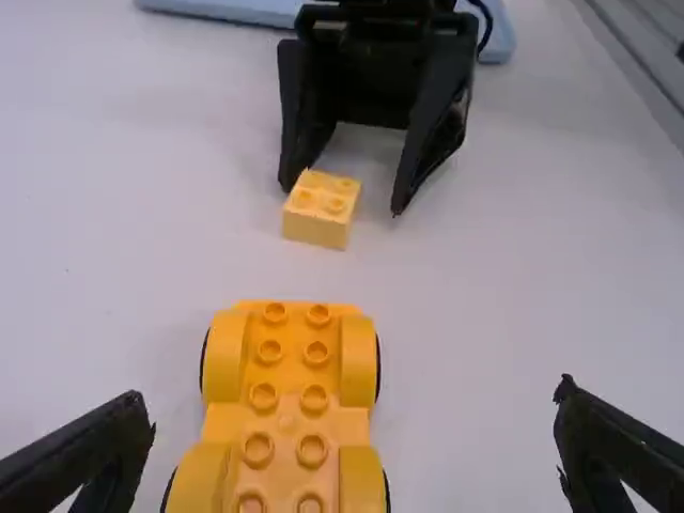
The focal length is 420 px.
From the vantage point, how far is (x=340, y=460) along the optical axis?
0.118 metres

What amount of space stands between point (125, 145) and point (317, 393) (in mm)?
206

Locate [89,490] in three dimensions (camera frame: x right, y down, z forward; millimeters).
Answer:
(-51, 45, 81)

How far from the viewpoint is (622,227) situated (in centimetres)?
25.1

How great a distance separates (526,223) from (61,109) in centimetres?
30.4

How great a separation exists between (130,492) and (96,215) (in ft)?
0.543

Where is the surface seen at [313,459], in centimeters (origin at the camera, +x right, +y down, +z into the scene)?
(-1.1, 5.7, 11.9)

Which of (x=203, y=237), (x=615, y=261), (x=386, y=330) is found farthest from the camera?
(x=615, y=261)

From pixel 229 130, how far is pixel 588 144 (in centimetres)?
26.4

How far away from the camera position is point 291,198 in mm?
208

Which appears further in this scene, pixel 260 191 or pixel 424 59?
pixel 260 191

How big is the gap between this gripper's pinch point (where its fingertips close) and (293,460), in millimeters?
38

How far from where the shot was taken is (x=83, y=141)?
0.251 meters

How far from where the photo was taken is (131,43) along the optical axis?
1.143 ft

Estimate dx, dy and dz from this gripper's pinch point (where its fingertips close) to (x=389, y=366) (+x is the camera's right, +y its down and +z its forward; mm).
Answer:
(15, 9, 77)

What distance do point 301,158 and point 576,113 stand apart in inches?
10.04

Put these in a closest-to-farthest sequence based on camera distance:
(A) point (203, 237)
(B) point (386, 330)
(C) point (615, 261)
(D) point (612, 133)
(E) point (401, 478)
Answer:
(E) point (401, 478), (B) point (386, 330), (A) point (203, 237), (C) point (615, 261), (D) point (612, 133)

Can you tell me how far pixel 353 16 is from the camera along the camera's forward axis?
224mm

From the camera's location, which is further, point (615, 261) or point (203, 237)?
point (615, 261)

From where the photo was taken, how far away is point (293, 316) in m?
0.154

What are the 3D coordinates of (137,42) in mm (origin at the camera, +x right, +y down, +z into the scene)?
(-182, -186, 351)

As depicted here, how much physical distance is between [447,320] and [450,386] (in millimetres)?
33

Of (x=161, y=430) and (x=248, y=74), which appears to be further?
(x=248, y=74)

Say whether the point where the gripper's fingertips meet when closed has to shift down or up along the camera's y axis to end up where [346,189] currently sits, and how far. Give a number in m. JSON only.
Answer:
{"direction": "up", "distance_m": 0.071}

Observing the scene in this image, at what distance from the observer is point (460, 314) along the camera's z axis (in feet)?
0.634

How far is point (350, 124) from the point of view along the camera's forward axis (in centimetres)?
29.5

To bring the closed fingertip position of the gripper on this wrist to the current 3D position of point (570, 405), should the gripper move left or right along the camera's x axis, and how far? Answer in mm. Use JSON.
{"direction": "right", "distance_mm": 46}
